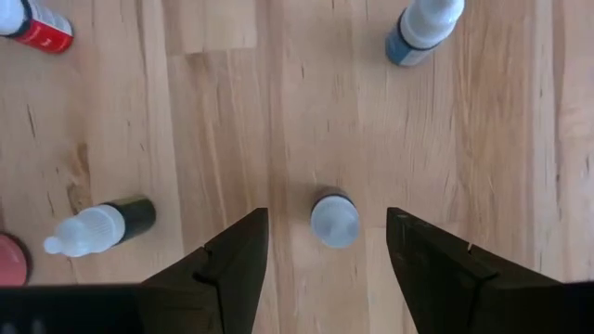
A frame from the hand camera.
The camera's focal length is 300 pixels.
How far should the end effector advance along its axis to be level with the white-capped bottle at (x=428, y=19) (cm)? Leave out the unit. 1.4
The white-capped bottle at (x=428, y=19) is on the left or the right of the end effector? right
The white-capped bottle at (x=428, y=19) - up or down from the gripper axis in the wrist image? up
